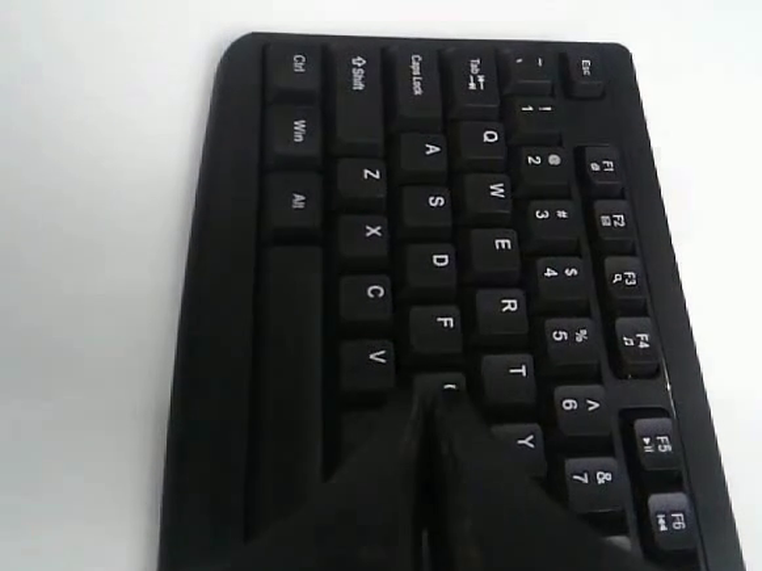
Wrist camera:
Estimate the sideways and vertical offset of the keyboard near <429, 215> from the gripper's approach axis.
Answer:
3 millimetres to the right, 27 millimetres up.
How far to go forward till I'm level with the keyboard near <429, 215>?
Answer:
Roughly 84 millimetres.
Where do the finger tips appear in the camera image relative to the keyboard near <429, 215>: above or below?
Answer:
Below.
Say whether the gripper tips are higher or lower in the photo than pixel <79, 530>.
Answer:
Higher.
